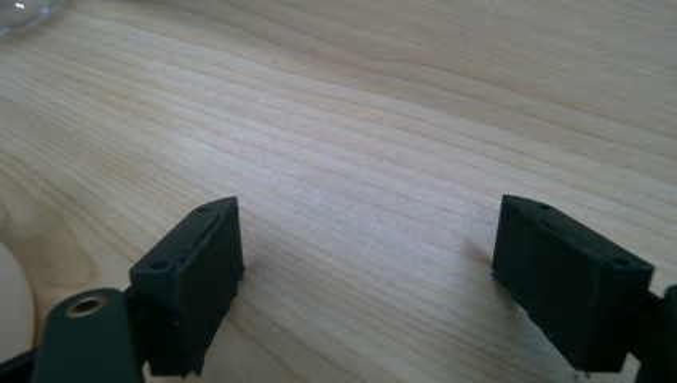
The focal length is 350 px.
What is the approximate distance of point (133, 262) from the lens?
0.340 ft

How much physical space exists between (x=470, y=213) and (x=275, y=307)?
0.067m

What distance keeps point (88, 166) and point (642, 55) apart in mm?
227

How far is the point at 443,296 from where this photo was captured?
10.0cm

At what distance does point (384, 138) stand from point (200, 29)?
102 millimetres

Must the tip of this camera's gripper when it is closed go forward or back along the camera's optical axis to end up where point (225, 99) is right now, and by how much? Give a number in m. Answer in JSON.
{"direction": "forward", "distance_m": 0.025}

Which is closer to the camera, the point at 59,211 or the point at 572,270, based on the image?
the point at 572,270

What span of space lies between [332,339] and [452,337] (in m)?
0.033

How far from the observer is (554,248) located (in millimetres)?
71

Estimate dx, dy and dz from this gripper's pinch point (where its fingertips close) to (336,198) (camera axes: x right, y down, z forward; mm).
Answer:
(-9, -4, 3)

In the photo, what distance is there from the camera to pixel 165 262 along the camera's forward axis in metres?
0.060

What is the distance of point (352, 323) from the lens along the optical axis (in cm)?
9.6

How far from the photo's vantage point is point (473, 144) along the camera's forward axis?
0.413ft

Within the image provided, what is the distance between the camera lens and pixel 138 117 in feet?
0.437

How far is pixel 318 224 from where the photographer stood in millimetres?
111

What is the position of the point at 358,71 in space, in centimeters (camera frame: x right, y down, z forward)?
(0.9, -5.0, 14.5)

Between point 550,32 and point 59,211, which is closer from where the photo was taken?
point 59,211

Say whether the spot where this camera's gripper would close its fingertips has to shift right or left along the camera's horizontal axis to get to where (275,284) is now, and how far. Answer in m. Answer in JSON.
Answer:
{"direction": "left", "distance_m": 0.027}

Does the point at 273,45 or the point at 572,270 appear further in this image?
the point at 273,45

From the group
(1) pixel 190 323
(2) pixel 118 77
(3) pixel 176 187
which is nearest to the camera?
(1) pixel 190 323

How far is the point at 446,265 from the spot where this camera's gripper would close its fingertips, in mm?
30

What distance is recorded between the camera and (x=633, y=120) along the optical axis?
131 millimetres

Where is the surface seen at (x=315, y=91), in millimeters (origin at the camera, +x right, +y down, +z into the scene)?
(-9, -40, 139)

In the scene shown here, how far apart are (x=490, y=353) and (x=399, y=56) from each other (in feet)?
0.385

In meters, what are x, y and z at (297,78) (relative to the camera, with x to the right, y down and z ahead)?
(-0.017, -0.046, 0.143)

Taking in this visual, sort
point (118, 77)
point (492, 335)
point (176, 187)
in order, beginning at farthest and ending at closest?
1. point (118, 77)
2. point (176, 187)
3. point (492, 335)

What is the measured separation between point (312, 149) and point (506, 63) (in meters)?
0.093
